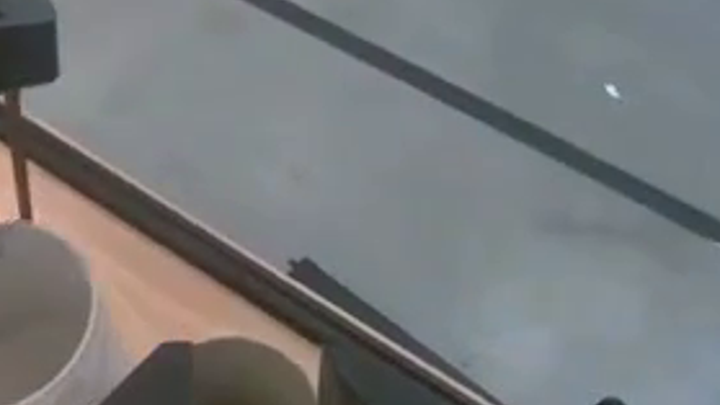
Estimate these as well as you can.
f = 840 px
Q1. The spot at (615, 39) is how far from the camera?
A1. 252 cm

Q2. Estimate the distance between the camera and the spot at (646, 125).
A2. 230 cm

Q3. The spot at (550, 135) is how far from the camera?
A3. 218 cm

Q4. Verify: the spot at (470, 63) has smaller depth from the camera than the spot at (47, 143). Answer yes or no.
A4. no

Q5. Need depth of the spot at (117, 119) from the camera.
A5. 187 cm

